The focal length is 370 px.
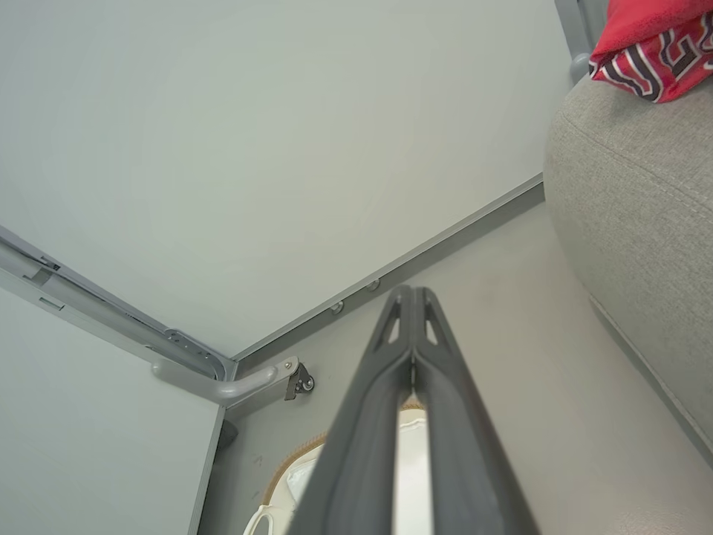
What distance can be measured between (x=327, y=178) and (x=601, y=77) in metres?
0.480

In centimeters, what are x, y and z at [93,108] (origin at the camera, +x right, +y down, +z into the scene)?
(-39.0, -23.7, 57.0)

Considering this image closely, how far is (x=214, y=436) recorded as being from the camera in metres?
0.783

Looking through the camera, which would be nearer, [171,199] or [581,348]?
[581,348]

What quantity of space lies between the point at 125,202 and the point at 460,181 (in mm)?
597

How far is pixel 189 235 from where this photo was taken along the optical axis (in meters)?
0.724

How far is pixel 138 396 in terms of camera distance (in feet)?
2.312

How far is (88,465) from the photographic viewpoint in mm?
589

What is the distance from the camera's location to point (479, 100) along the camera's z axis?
22.58 inches

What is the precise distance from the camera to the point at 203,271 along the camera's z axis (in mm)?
777

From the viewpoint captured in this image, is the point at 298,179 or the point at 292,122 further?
the point at 298,179

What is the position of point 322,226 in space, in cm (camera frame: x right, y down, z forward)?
(-6.4, -8.0, 71.9)

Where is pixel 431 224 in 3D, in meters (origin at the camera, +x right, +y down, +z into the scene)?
(0.151, -0.086, 0.722)

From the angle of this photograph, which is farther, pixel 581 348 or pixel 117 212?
pixel 117 212

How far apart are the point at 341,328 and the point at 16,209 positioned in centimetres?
63.7

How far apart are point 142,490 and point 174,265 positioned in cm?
39.6

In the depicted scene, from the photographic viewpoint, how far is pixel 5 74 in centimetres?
53.2

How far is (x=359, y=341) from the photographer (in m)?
0.810

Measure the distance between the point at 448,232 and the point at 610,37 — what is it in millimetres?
527

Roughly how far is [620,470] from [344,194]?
573mm

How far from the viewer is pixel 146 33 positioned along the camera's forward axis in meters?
0.514

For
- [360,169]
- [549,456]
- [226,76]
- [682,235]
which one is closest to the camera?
[682,235]

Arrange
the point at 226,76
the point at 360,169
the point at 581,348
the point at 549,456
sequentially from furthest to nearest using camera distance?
the point at 360,169
the point at 226,76
the point at 581,348
the point at 549,456
